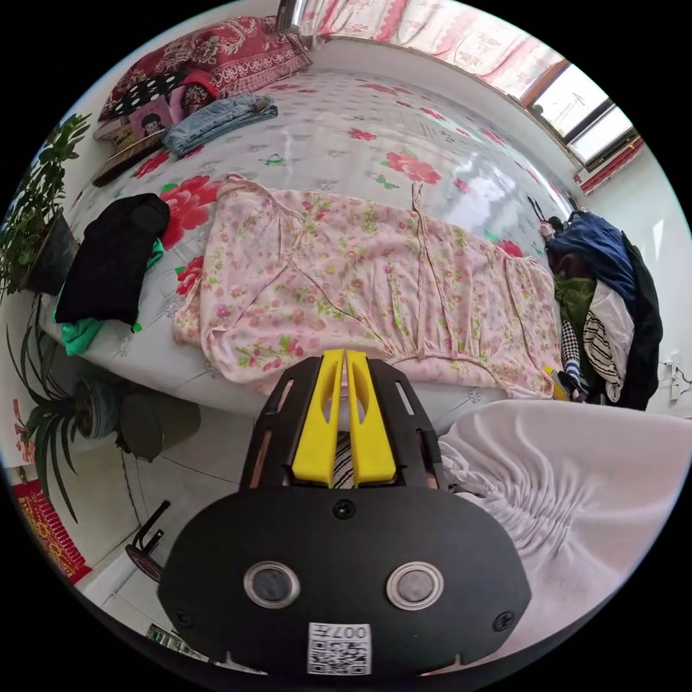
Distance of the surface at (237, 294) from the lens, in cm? roughly 25.2 cm
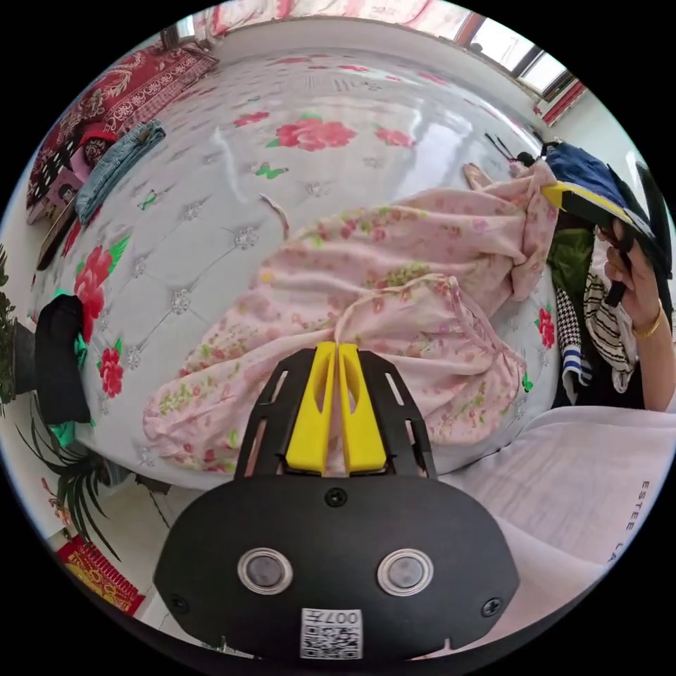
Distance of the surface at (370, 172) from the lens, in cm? roughly 24.1 cm
